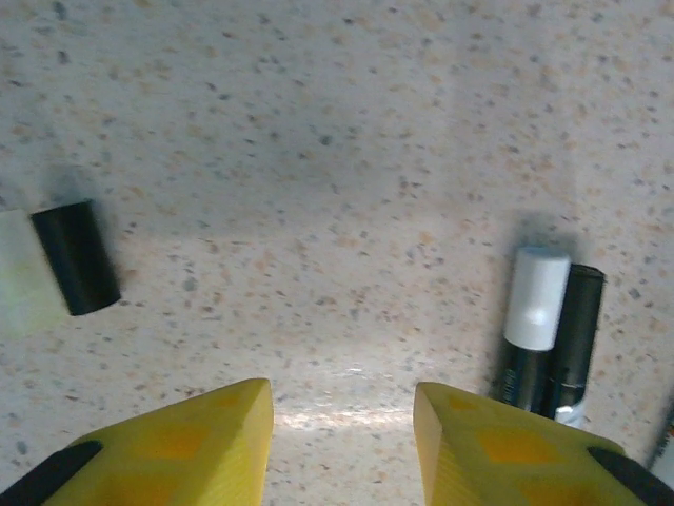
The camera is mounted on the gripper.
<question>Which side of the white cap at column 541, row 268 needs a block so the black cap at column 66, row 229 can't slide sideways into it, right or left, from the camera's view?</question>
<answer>Left</answer>
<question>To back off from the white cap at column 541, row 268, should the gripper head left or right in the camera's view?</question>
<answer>Left</answer>
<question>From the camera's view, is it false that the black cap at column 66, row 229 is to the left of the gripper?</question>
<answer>No</answer>
